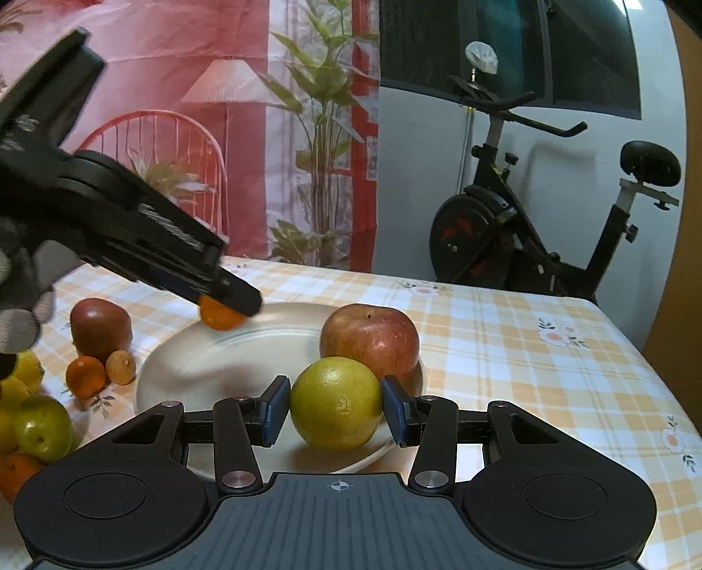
The distance between the lens and the small mandarin at (86, 375) is 18.8 cm.
The distance between the lens and the brown longan-like fruit at (120, 367) is 21.0 cm.
The distance between the lens and the yellow-green citrus at (335, 403) is 11.8 cm.
The distance between the lens and the dark red apple at (100, 329) is 21.2 cm.
The distance between the lens and the desk at (504, 333) is 30.1 cm.
The distance between the lens and the cream plate at (175, 373) is 22.4 cm.
Between the point at (499, 76) and the exercise bike at (526, 228), the more distant from the lens is the point at (499, 76).
